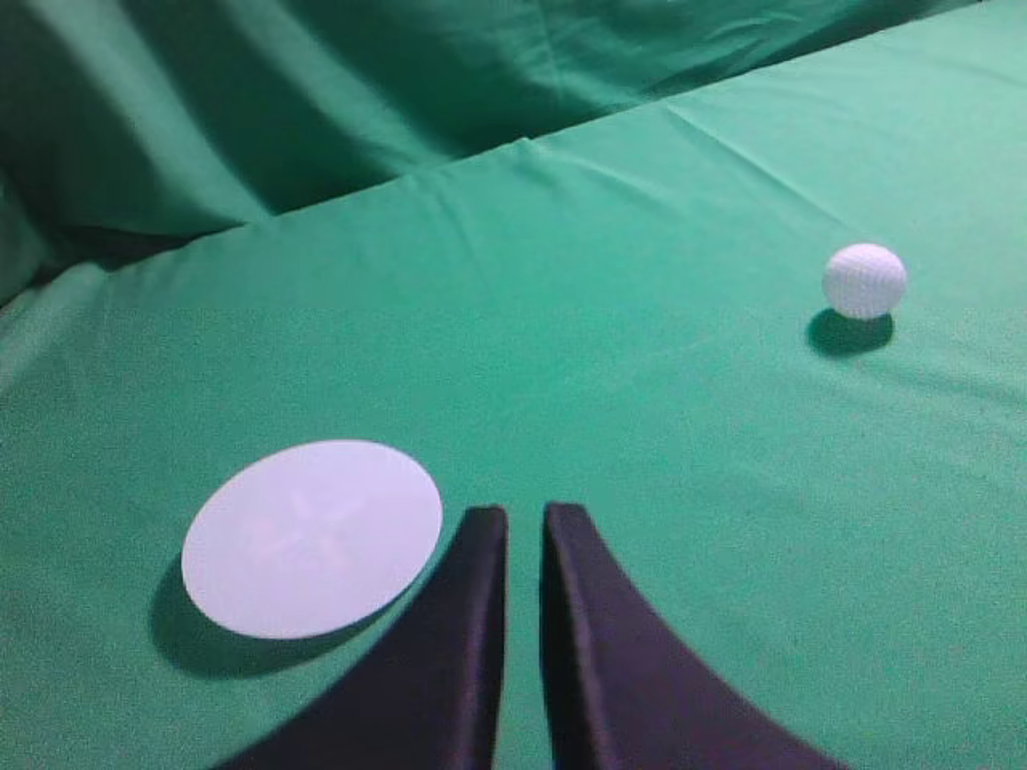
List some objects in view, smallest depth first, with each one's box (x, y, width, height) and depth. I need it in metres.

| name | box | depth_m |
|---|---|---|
| white plate | [181, 441, 260, 197] | 0.363 |
| white ball | [823, 244, 84, 77] | 0.399 |

